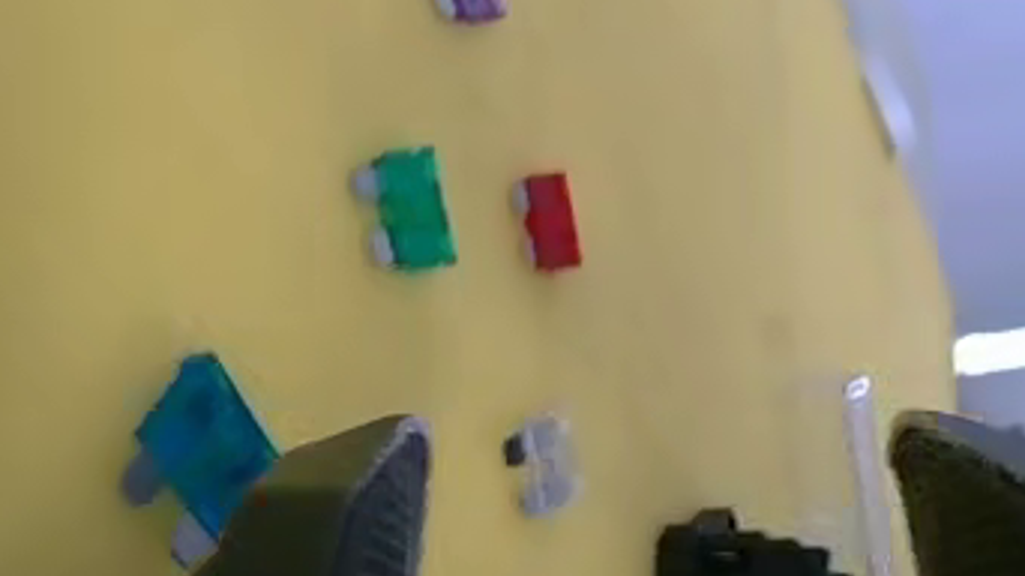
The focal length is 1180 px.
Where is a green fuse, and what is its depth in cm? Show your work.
Position in the image: (412, 241)
Endpoints: (389, 154), (414, 269)
Apparent size = √((414 − 389)² + (269 − 154)²) = 118 px
Real size ≈ 1.7 cm
Distance from the camera = focal length × real size / apparent size = 1180 × 1.7 / 118 = 17.0 cm
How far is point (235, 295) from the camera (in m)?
0.142
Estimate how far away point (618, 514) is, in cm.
24.5
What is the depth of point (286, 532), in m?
0.072
